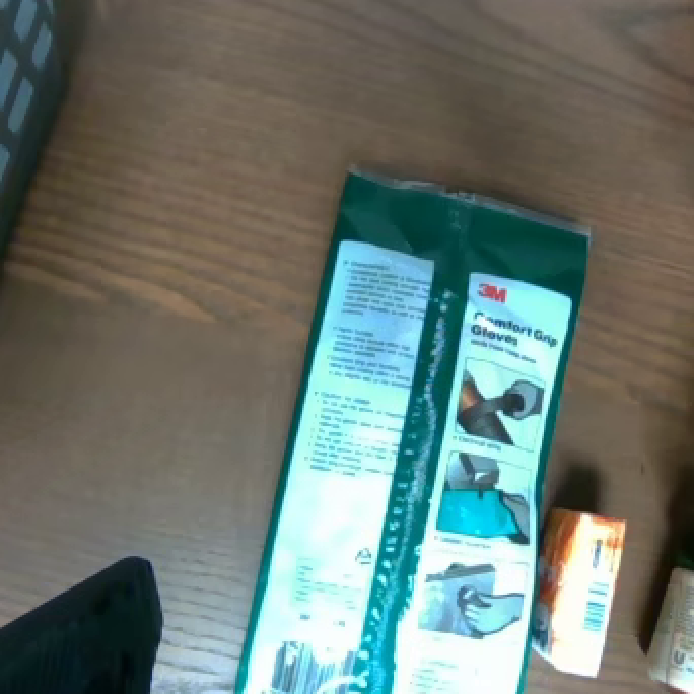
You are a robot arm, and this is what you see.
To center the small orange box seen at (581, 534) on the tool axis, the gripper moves 7.4 centimetres right and 14.5 centimetres down.
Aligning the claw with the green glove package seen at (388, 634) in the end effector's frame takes 2.0 centimetres left and 17.9 centimetres down.
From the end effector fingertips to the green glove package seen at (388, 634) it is 23.6 centimetres.
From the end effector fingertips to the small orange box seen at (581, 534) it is 24.5 centimetres.
